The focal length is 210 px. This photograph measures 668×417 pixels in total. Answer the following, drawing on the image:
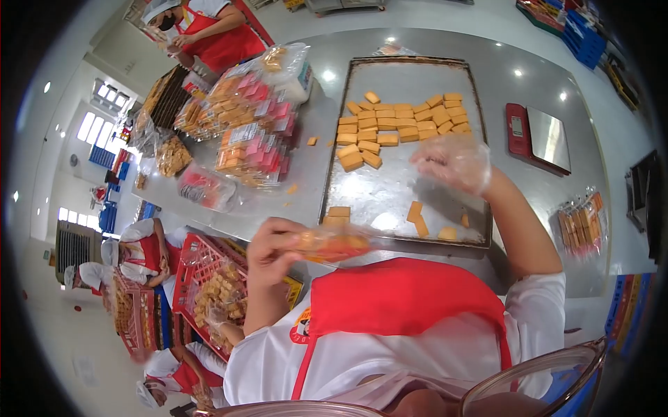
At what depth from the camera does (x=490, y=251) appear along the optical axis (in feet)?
1.09

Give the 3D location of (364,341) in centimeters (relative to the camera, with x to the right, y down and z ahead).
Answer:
(2.8, 13.9, 19.3)

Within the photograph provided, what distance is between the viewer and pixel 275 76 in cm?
42.4

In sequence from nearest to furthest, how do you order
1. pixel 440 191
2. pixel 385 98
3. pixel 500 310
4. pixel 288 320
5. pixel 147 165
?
pixel 500 310 < pixel 288 320 < pixel 440 191 < pixel 385 98 < pixel 147 165

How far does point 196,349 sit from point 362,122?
1.62m

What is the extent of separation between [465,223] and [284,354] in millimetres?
344

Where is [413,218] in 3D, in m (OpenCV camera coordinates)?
(0.132, 0.013, 0.360)

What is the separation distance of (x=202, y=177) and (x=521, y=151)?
75.7cm

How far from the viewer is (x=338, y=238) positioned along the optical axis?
0.25 metres

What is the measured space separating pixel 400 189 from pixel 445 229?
0.364 feet

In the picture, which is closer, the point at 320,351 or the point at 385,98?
the point at 320,351

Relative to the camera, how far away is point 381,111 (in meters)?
0.40

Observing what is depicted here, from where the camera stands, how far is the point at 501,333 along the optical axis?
14.8 cm

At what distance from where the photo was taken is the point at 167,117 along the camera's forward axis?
68.9cm

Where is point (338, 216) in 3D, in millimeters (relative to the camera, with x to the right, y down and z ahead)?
(0, 12, 391)

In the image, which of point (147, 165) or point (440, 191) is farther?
point (147, 165)

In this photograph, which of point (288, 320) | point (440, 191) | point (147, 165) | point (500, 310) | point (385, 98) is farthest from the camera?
point (147, 165)

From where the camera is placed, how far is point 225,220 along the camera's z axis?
1.931ft

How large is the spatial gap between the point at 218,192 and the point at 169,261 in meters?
1.20

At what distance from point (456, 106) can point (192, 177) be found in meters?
0.63

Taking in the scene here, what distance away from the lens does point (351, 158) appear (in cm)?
39.9

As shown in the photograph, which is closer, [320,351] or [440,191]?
[320,351]

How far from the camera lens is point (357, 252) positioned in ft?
0.86
